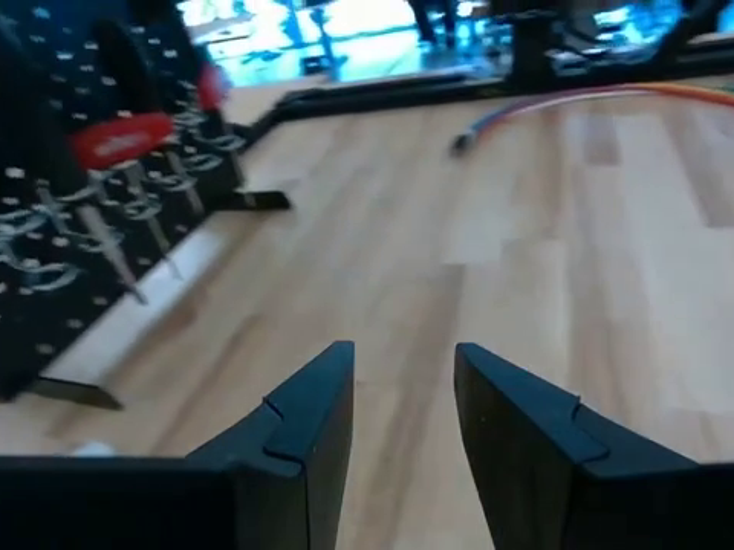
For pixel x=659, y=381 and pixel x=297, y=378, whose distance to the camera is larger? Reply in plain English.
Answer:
In this photo, of pixel x=659, y=381 and pixel x=297, y=378, the more distant one is pixel x=659, y=381.
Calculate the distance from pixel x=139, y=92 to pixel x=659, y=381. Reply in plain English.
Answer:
From pixel x=139, y=92 to pixel x=659, y=381 it is 36.6 cm.
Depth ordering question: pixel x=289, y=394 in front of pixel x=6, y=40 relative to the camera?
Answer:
Yes.
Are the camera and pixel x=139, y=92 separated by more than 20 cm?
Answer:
Yes.
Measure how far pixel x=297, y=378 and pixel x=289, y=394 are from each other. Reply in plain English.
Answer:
From pixel x=297, y=378 to pixel x=289, y=394 it is 0.7 cm.
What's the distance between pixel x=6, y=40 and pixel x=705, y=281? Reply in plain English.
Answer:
The real-world distance between pixel x=6, y=40 and pixel x=705, y=281 is approximately 41.8 cm.
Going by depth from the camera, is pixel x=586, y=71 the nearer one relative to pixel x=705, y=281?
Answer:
No.
